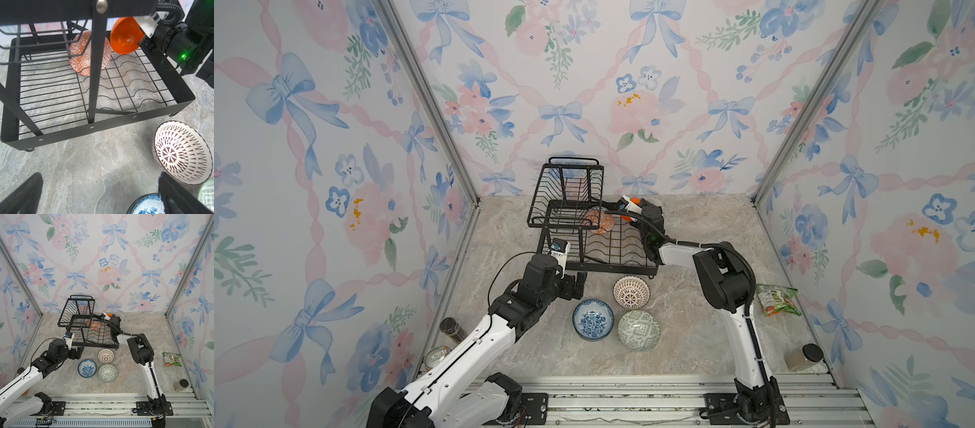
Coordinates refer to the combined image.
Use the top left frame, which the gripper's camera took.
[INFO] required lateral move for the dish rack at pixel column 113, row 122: right
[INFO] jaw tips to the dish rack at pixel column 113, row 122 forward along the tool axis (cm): 15
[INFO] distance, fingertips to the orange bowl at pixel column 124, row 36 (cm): 39
